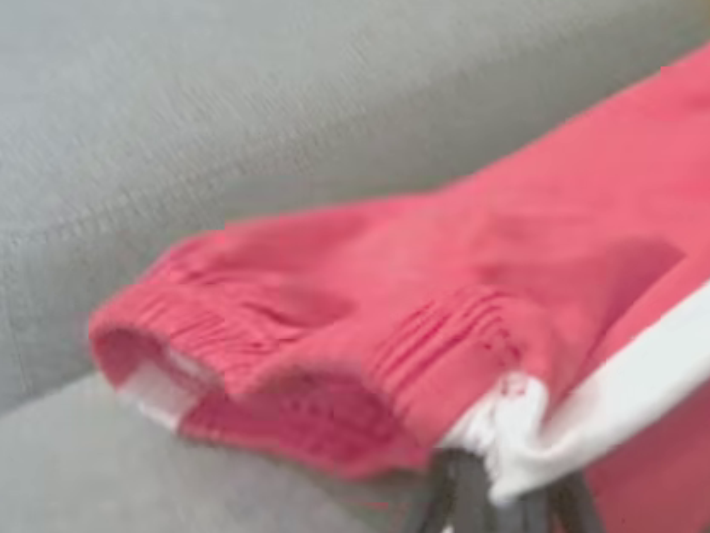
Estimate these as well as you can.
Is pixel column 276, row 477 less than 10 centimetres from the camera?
no
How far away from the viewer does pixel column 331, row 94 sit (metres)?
0.493 metres
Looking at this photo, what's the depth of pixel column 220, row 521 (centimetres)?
20.4 centimetres
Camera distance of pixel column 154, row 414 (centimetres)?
23.9 centimetres
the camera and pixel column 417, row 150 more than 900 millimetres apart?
no
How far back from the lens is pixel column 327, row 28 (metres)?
0.530 metres
